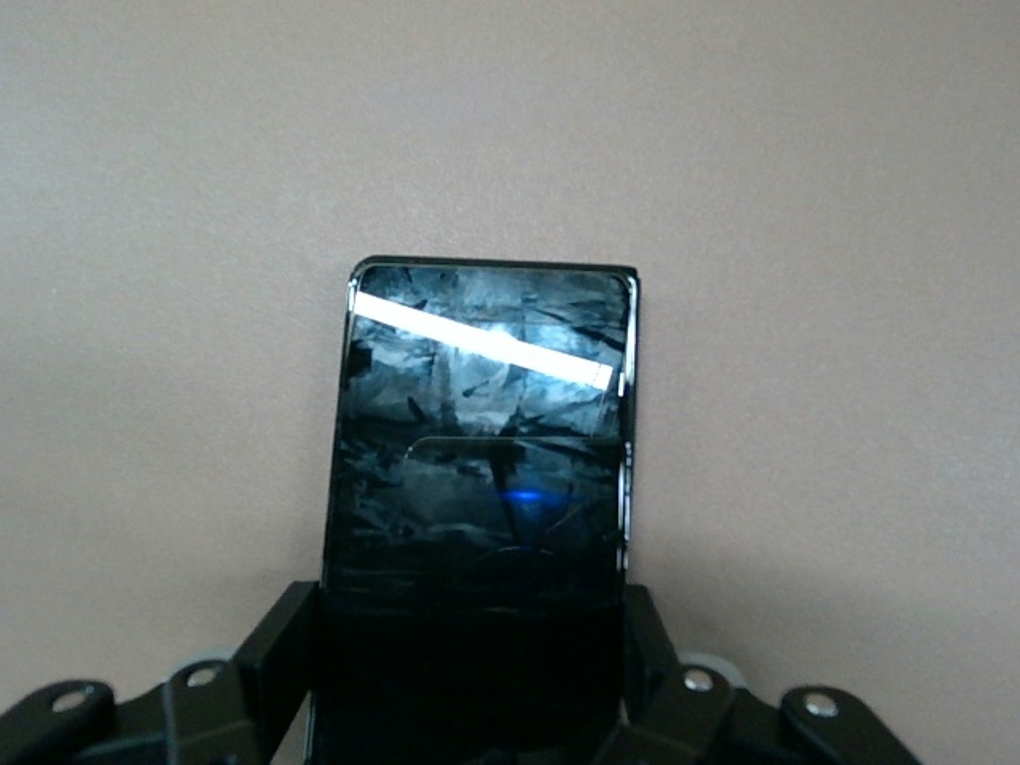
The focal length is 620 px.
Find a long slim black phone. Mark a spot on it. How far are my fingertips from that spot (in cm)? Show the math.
Where the fingertips would meet: at (473, 609), depth ≈ 16.4 cm
Long slim black phone: at (475, 553), depth ≈ 14.0 cm
Ahead = object depth − fingertip depth = 14.0 − 16.4 = -2.4 cm
Right of the fingertips ≈ 0.2 cm
Down from the fingertips ≈ -2.1 cm
Total distance = √(ahead² + right² + down²) = √((-2.4)² + 0.2² + (-2.1)²) = 3.2 cm
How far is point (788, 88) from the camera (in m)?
0.163
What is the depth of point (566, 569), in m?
0.139
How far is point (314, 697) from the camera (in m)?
0.138
